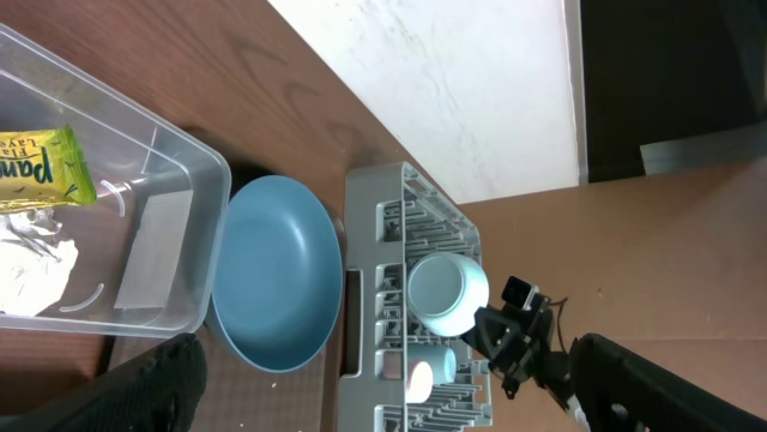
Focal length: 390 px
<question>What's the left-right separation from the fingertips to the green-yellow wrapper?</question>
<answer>My estimate is 20.3 centimetres left.</answer>
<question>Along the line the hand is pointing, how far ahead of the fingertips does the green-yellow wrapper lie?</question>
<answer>14.6 centimetres forward.</answer>
